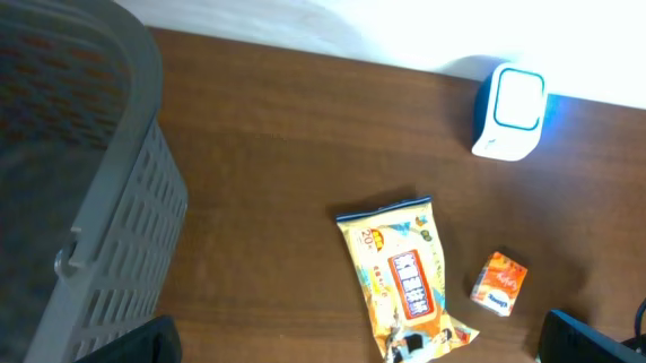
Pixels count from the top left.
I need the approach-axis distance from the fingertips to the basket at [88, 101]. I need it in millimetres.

302 millimeters

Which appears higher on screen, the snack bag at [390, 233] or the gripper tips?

the snack bag at [390, 233]

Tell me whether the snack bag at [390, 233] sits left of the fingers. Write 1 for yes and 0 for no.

0

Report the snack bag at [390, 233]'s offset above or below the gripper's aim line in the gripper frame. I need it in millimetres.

down by 183 millimeters

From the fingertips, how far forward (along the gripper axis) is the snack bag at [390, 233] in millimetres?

361 millimeters

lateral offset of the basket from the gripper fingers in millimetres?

left by 277 millimeters

